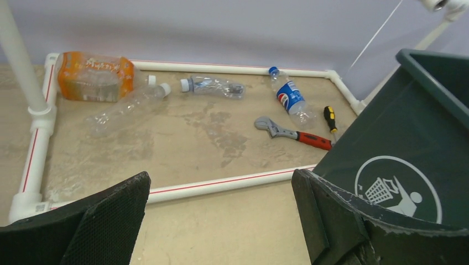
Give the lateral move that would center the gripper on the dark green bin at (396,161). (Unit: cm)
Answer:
right by 23.7
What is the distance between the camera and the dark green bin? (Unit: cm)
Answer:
34.3
